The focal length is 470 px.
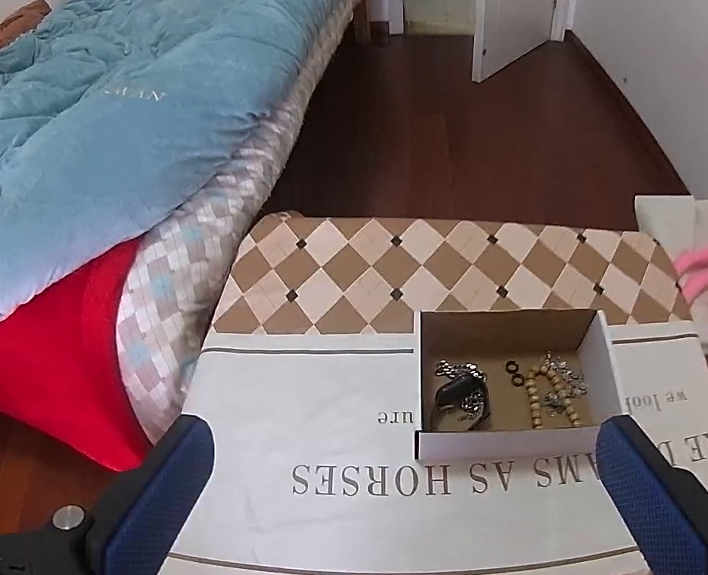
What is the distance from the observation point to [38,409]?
0.61m

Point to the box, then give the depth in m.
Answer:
(603, 371), 0.382 m

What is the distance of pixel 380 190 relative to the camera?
1359 mm

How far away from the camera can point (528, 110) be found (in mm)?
1610

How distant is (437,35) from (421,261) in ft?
6.83

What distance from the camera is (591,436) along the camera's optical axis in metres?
0.35

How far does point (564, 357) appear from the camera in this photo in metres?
0.45

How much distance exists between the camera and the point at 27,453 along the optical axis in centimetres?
86.8

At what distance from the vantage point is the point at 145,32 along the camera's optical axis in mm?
1051

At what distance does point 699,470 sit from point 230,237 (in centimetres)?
64.7

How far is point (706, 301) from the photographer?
75.2 cm

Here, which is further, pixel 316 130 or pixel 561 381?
pixel 316 130

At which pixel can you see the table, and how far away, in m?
[323,519], 0.375 m

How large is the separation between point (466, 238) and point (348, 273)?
6.05 inches

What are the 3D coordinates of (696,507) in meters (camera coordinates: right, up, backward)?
(0.063, -0.042, -0.063)

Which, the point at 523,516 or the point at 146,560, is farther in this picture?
the point at 523,516

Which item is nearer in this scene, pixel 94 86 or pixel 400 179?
pixel 94 86

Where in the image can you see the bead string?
(540, 394)

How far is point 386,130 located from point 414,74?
0.50 m

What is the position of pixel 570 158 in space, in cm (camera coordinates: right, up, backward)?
(71.7, 43.7, -140.4)
